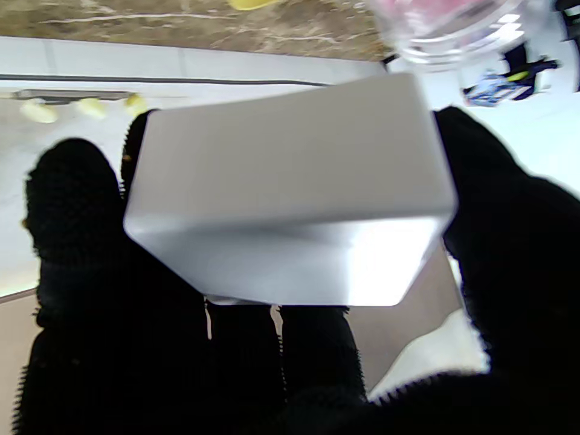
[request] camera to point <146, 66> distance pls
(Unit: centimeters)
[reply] Approx. 57.9cm.
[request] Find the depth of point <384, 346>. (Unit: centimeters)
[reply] Approx. 83.6cm.
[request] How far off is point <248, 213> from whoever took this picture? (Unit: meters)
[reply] Approx. 0.069m.
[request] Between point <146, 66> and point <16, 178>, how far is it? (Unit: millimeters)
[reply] Approx. 296mm.
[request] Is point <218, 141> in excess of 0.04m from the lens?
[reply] Yes.
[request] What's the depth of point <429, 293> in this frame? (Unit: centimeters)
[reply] Approx. 98.5cm.
